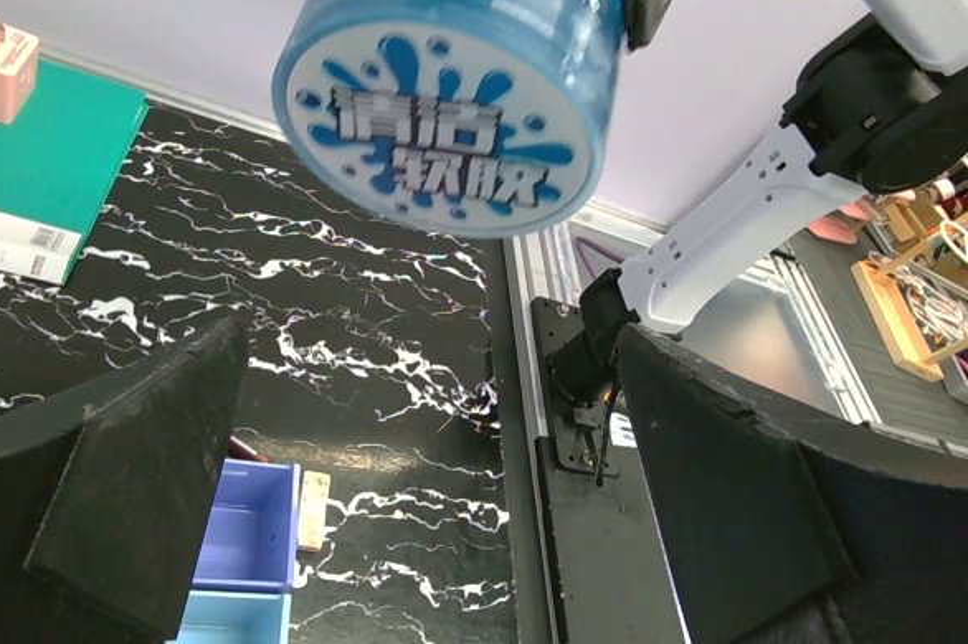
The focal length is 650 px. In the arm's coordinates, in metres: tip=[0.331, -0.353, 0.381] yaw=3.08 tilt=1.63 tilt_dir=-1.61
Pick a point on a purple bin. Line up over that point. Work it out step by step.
Purple bin: at (250, 537)
Spot straight below the gripper: (433, 337)
Offset right in the image: about 0.018 m, after correcting for the viewing angle (in raw pixels, the point is left of the landing spot)
Offset up in the image: about 0.076 m, after correcting for the viewing angle (in raw pixels, the point is below the landing spot)
Image right, in the arm's axes = (cos(yaw), sin(yaw)) = (cos(3.08), sin(3.08)) = (-0.998, 0.062)
Image up, in the arm's axes = (-sin(yaw), cos(yaw)) = (-0.062, -0.998)
Move = offset right * image right + offset up * image up = 0.018 * (-0.998, 0.062) + 0.076 * (-0.062, -0.998) = (-0.023, -0.075) m
New position = tip + move = (0.331, -0.353) + (-0.023, -0.075) = (0.308, -0.428) m
Length of the move = sqrt((-0.023)^2 + (-0.075)^2) = 0.078 m
Lined up to begin with (within 0.02 m)? 0.078 >= 0.02, so no
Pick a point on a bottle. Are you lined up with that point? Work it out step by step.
Bottle: at (445, 83)
Spot straight below the gripper: (433, 337)
Offset right in the image: about -0.024 m
Offset up in the image: about 0.005 m
Image right, in the arm's axes = (cos(yaw), sin(yaw)) = (cos(3.08), sin(3.08)) = (-0.998, 0.062)
Image up, in the arm's axes = (-sin(yaw), cos(yaw)) = (-0.062, -0.998)
Move = offset right * image right + offset up * image up = -0.024 * (-0.998, 0.062) + 0.005 * (-0.062, -0.998) = (0.024, -0.006) m
New position = tip + move = (0.331, -0.353) + (0.024, -0.006) = (0.355, -0.359) m
Length of the move = sqrt(0.024^2 + (-0.006)^2) = 0.025 m
Lined up (within 0.02 m)? 0.025 >= 0.02, so no
